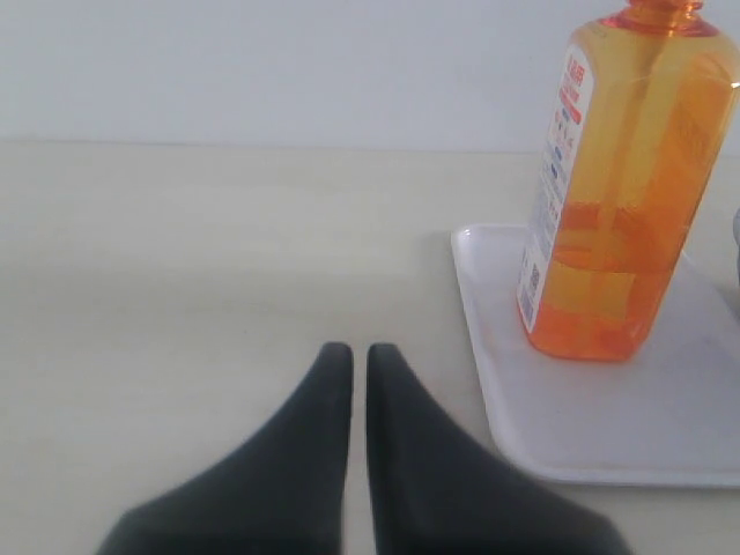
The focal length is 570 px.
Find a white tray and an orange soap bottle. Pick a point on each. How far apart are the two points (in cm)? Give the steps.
White tray: pixel (651, 421), depth ≈ 34.5 cm
Orange soap bottle: pixel (645, 93), depth ≈ 29.2 cm
Gap across the image ≈ 18.5 cm
Depth gap = 34.5 - 29.2 = 5.3 cm
Distance = sqrt(gap across the image^2 + depth gap^2) = sqrt(18.5^2 + 5.3^2) = 19.2 cm
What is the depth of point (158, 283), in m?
0.445
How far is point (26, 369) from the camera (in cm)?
36.9
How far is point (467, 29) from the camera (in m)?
0.576
